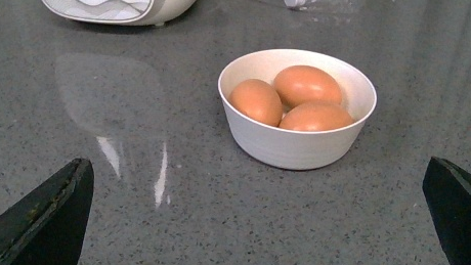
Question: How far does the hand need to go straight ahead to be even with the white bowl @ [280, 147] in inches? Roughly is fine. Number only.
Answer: 6

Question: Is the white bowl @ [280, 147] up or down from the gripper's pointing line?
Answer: down

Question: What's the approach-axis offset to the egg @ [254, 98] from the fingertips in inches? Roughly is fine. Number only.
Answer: 7

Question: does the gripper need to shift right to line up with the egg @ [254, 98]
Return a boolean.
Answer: true

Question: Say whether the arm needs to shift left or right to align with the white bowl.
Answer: right

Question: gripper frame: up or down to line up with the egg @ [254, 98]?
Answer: down

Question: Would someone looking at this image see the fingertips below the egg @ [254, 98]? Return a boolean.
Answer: true

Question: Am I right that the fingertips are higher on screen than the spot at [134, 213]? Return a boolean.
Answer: true

